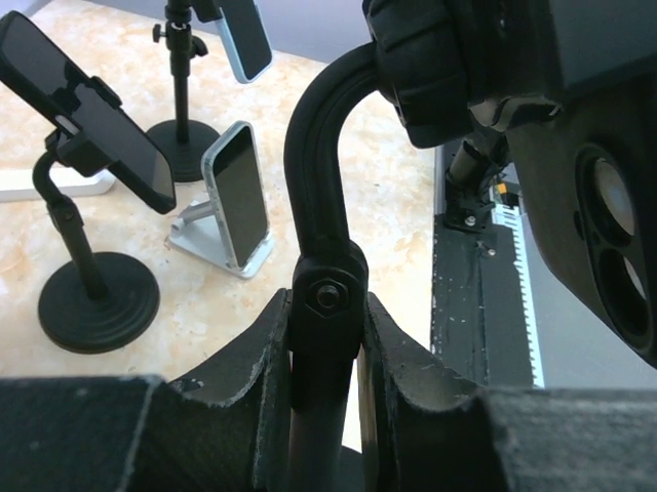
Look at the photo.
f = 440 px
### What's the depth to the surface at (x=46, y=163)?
11.8 inches.

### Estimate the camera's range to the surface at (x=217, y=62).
29.3 inches.

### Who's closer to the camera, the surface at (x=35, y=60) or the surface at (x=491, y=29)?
The surface at (x=491, y=29).

